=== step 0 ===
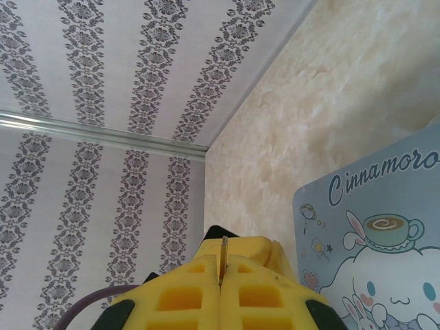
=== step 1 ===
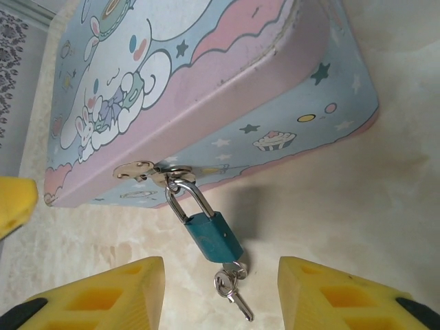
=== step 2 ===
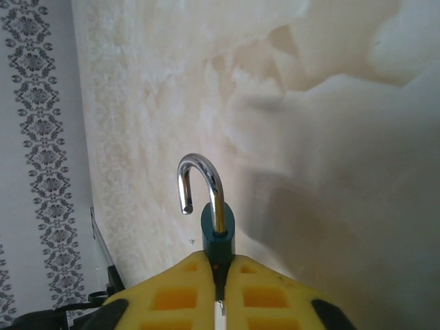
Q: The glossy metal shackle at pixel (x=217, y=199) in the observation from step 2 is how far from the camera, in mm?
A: It's 83 millimeters away.
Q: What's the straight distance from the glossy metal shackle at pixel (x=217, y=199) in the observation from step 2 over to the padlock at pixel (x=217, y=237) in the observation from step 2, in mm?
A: Best guess: 13 millimeters.
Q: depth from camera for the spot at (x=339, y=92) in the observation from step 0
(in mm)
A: Roughly 324 millimeters.
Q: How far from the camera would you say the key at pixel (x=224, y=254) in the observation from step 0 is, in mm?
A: Roughly 91 millimeters from the viewpoint.
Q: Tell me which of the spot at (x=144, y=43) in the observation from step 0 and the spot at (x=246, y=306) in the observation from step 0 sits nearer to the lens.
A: The spot at (x=246, y=306) in the observation from step 0 is nearer.
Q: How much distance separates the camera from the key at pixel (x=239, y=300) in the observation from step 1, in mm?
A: Close to 141 millimeters.
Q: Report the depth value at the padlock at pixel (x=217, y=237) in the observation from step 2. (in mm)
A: Looks like 86 millimeters.
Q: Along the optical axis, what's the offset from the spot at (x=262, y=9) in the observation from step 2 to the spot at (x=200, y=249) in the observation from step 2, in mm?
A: 63 millimeters more distance.
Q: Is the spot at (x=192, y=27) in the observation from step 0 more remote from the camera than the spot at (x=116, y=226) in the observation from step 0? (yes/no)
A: no
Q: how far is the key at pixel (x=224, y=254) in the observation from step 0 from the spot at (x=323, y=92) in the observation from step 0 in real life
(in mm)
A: That's roughly 318 millimeters.
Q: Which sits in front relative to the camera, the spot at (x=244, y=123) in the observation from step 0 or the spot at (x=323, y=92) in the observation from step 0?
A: The spot at (x=323, y=92) in the observation from step 0 is in front.
